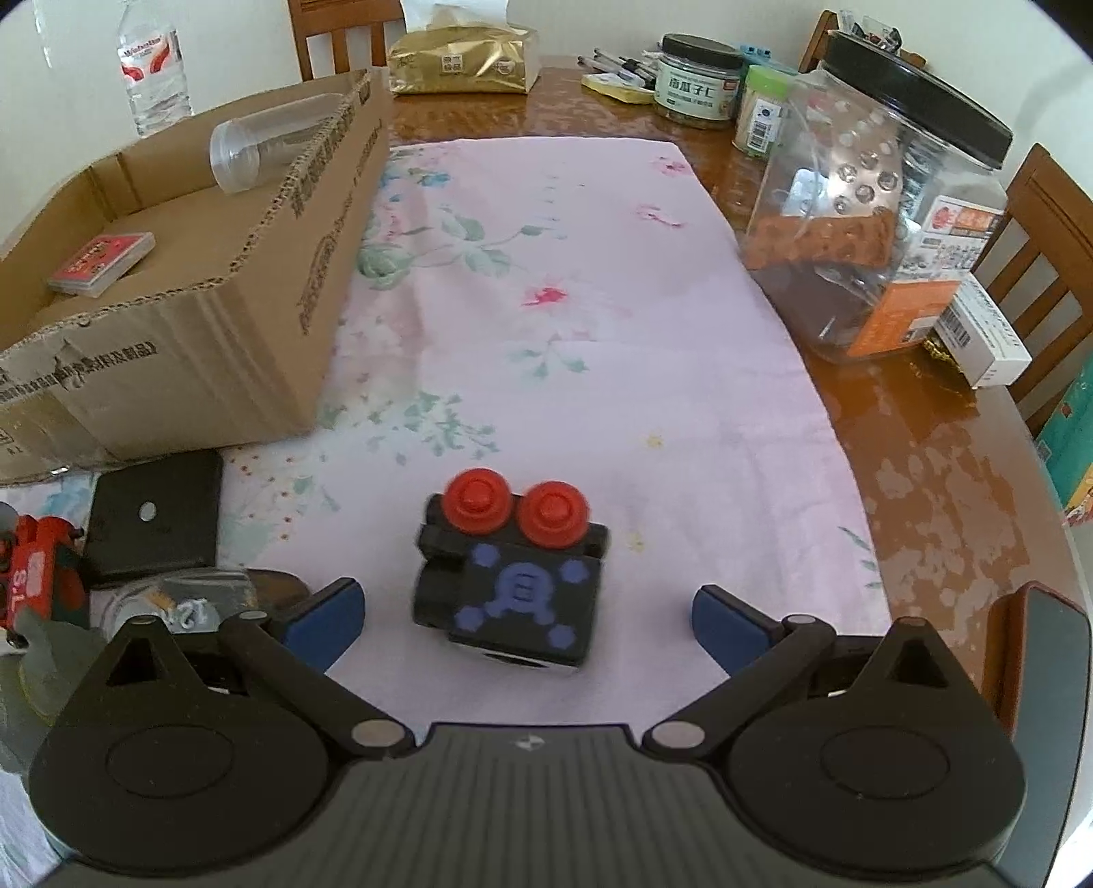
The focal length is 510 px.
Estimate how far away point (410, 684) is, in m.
0.14
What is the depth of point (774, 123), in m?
0.29
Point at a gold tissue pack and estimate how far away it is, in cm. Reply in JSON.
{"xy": [468, 57], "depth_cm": 34.0}
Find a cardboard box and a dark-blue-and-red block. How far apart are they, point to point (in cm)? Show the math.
Cardboard box: at (210, 343), depth ≈ 12.6 cm
Dark-blue-and-red block: at (510, 574), depth ≈ 12.6 cm
Difference across the image ≈ 11.0 cm
Depth difference = 12.6 − 12.6 = 0.0 cm
Distance = √(difference across the image² + depth difference²) = √(11.0² + 0.0²) = 11.0 cm
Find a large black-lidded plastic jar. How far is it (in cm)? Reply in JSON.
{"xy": [882, 195], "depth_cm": 14.7}
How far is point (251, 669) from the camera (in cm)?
6.8
